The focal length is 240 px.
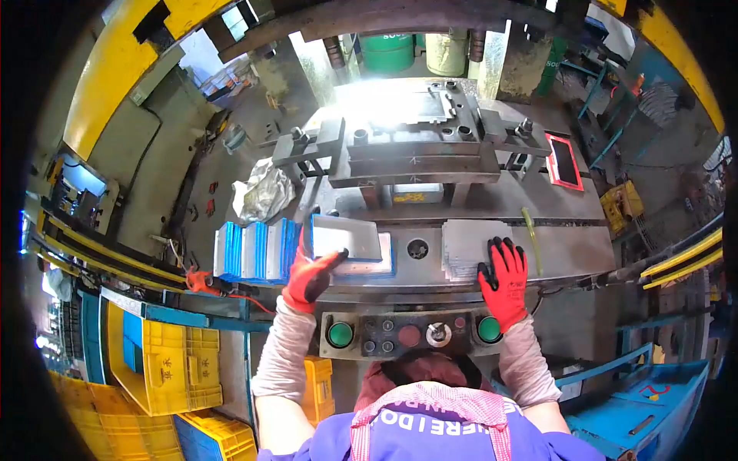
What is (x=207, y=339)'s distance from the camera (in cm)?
60.7

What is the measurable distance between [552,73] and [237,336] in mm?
3744

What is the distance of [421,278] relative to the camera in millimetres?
480

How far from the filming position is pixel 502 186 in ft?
1.753

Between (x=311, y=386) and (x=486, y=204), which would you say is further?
(x=311, y=386)

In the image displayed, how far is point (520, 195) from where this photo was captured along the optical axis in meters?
0.518

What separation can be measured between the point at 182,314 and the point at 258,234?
13.53 inches

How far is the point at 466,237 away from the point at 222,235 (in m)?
0.582

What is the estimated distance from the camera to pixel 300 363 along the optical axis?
1.161 ft

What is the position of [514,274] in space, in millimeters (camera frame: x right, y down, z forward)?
(241, 64, 380)

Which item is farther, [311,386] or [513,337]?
[311,386]

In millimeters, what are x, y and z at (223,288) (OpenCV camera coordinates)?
(-472, 145, 574)

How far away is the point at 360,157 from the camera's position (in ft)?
1.312

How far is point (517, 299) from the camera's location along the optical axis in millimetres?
372

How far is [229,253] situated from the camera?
1.533 feet

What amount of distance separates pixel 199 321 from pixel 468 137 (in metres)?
0.764

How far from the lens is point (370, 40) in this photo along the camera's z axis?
1.696 metres

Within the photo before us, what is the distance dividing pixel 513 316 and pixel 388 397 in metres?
0.268

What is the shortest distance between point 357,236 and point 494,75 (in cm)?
71.1

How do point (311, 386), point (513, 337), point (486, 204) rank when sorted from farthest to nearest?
point (311, 386) > point (486, 204) > point (513, 337)

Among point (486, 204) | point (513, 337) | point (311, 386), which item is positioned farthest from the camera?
point (311, 386)

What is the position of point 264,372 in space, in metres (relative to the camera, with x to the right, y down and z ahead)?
(-0.200, 0.226, 0.317)
